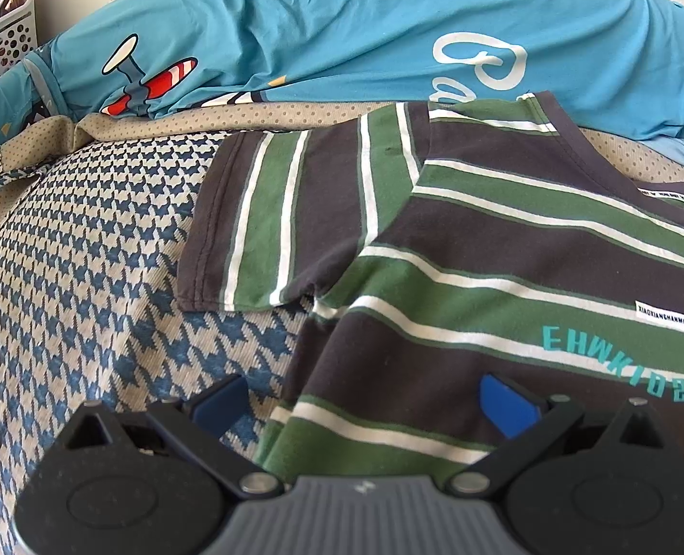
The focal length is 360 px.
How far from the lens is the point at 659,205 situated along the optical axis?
0.178m

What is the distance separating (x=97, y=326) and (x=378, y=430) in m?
0.180

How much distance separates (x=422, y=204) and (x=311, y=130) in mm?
128

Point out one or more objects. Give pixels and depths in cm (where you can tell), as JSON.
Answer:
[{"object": "white perforated basket", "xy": [0, 44]}, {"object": "houndstooth bedspread", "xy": [82, 298], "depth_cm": 19.9}]

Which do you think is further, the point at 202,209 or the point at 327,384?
the point at 202,209

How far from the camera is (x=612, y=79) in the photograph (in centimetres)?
19.6

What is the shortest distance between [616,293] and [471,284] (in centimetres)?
8.4

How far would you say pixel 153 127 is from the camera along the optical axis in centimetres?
31.4

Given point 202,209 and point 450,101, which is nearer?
point 202,209

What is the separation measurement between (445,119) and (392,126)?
0.126ft

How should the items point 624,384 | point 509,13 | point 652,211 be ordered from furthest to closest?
1. point 509,13
2. point 652,211
3. point 624,384

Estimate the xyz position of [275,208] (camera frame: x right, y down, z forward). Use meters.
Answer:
(-0.041, -0.043, 0.216)

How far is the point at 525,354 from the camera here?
14.3 cm

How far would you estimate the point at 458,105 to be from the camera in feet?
0.772

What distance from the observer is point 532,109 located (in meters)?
0.207

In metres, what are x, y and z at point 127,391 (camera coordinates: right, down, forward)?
(-0.110, 0.056, 0.151)

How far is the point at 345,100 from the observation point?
268 millimetres

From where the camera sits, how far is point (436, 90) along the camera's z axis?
0.253 metres
